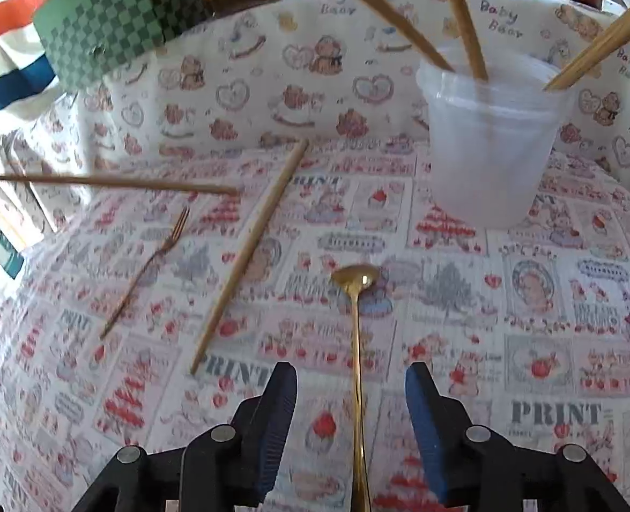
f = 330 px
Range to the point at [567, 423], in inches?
4.2 in
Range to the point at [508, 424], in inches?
4.6 in
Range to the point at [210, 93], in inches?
11.3 in
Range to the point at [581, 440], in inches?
3.9 in
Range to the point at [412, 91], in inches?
10.0 in
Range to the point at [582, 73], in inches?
4.3 in
